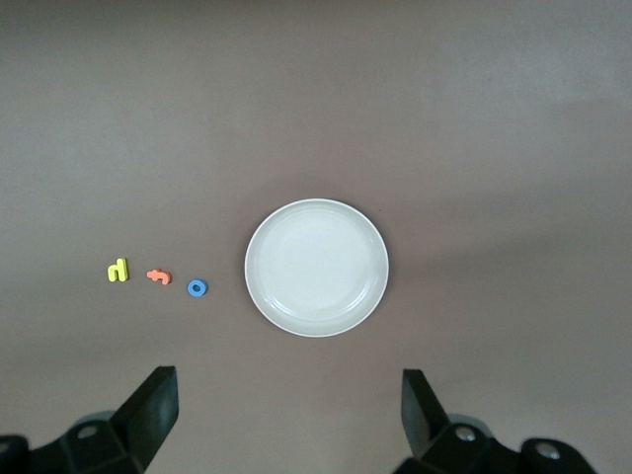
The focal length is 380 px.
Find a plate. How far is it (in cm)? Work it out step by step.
Location: (317, 257)
Edges: (245, 267), (388, 267)
Apparent size = 388 - 245 = 143 px
True size ≈ 19.7 cm
Depth = focal length × true size / apparent size = 380 × 19.7 / 143 = 52.3 cm
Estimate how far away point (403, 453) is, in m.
0.61
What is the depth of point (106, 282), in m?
0.55
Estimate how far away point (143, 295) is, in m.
0.56
